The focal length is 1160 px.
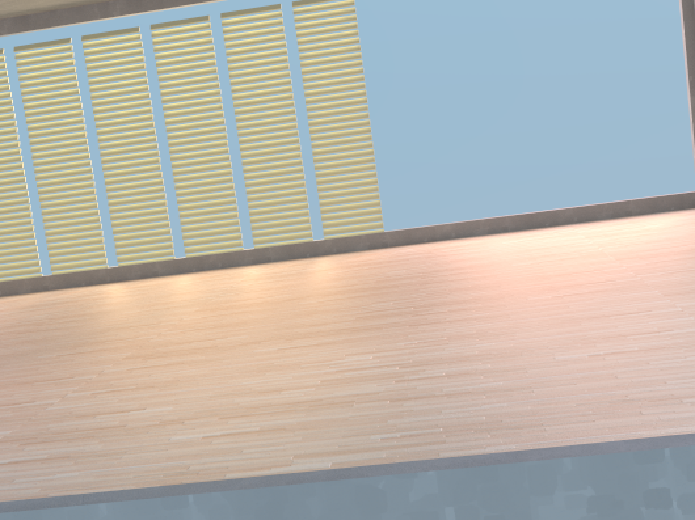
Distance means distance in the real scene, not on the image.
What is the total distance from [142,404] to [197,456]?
1029 mm

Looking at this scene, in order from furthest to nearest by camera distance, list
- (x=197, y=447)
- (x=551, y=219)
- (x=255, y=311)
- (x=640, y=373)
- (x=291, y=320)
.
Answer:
(x=551, y=219)
(x=255, y=311)
(x=291, y=320)
(x=640, y=373)
(x=197, y=447)

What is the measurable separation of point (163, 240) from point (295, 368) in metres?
5.90

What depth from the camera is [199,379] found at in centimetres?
489

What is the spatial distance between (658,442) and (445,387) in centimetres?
157

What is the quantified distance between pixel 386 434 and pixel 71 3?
7579 mm

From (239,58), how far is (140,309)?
321cm

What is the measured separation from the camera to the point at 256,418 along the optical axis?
3.97 meters

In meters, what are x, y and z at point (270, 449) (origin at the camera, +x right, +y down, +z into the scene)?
(-0.23, 0.58, 3.50)

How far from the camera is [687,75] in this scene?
9967mm

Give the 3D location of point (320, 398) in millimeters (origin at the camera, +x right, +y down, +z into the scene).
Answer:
(-97, 500, 4160)

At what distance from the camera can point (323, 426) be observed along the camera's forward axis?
3721 millimetres

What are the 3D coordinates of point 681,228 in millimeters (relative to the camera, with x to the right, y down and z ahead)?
(2391, -220, 8487)

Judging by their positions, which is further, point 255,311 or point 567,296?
point 255,311

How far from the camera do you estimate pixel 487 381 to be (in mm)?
4082

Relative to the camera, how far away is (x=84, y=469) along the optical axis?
355cm

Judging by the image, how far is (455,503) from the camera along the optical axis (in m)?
2.55

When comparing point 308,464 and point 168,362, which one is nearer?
point 308,464

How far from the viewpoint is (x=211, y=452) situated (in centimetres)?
356

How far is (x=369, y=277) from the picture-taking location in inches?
317

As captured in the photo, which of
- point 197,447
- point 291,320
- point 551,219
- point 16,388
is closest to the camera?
point 197,447

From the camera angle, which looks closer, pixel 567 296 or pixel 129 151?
pixel 567 296

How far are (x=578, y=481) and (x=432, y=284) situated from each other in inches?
182
